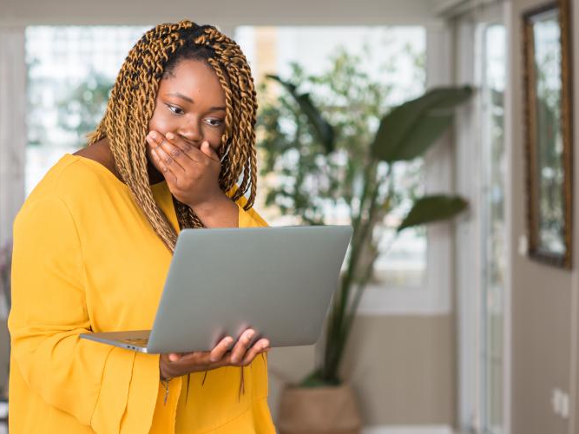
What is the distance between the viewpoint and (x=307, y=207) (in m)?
5.04

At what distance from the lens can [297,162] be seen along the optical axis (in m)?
5.13

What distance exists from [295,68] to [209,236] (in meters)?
4.04

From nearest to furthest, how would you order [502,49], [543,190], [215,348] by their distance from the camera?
[215,348], [543,190], [502,49]

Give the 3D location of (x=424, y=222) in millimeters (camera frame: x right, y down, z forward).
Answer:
(674, 28, 4805)

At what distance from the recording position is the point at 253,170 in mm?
1608

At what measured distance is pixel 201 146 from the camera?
1433 mm

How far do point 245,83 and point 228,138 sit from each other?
0.09 metres

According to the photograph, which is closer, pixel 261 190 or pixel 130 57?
pixel 130 57

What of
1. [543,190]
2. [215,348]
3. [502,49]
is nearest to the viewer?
[215,348]

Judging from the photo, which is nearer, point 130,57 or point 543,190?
point 130,57

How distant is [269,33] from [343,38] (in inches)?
16.1

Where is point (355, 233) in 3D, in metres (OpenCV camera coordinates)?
(0.34, 0.08, 4.92)

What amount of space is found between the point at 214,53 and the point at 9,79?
155 inches

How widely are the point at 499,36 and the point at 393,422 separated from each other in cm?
215

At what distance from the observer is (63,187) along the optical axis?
137 centimetres

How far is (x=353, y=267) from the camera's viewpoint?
4811mm

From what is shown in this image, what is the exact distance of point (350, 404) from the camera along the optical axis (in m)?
4.83

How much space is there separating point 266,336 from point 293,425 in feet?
11.6

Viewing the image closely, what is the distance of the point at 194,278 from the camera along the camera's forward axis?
1.24m

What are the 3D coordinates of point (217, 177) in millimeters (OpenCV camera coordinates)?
(-113, -62, 1501)

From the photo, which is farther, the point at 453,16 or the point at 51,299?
the point at 453,16

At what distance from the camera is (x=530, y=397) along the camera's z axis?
12.9 feet
